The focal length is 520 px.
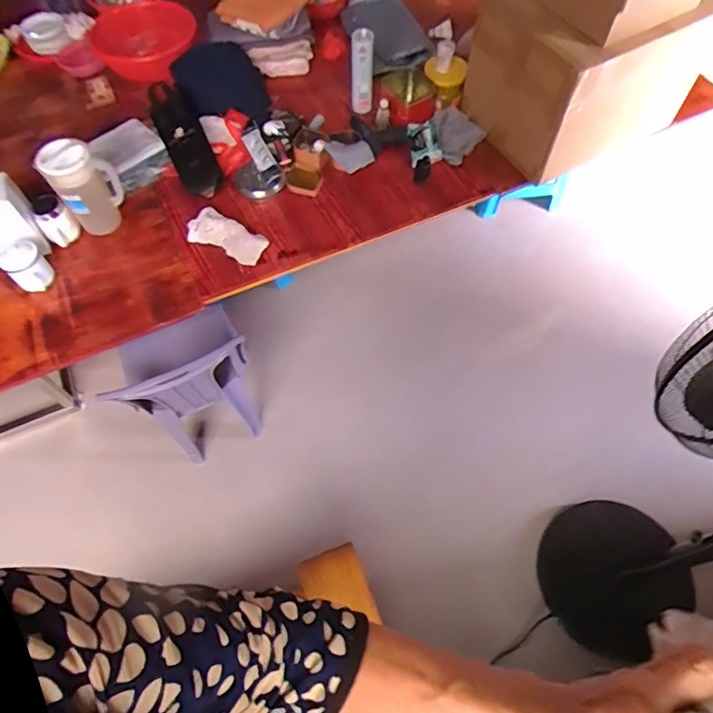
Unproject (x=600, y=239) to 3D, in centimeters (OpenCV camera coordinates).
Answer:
(99.8, -48.0, 214.0)

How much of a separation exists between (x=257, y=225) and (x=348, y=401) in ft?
2.075

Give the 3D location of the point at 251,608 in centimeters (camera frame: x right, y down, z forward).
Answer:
(-6.8, 16.2, 33.7)

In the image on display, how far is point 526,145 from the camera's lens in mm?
1558

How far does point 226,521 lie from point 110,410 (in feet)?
1.700

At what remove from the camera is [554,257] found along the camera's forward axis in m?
2.226

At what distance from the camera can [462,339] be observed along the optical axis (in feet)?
7.825

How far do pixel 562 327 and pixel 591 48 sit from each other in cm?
119.7

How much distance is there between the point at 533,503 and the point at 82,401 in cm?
149.2

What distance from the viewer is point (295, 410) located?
1.747 metres

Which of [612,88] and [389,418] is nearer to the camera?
[612,88]

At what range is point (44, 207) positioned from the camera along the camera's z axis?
142.7 centimetres

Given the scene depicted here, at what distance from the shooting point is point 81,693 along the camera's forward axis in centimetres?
22.7

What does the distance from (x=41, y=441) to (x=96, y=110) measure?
45.56 inches

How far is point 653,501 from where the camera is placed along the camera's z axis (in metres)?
1.571

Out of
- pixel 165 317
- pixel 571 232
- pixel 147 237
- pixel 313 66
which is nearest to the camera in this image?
pixel 165 317

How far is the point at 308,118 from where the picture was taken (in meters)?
1.715

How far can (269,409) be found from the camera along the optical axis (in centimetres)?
176.0

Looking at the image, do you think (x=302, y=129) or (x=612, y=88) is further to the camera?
(x=302, y=129)

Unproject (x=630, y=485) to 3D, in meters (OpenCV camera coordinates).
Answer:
(0.853, 0.402, 1.632)

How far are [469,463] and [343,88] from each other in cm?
129.4

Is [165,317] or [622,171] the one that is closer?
[165,317]

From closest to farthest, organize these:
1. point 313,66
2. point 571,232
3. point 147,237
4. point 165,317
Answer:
point 165,317 → point 147,237 → point 313,66 → point 571,232
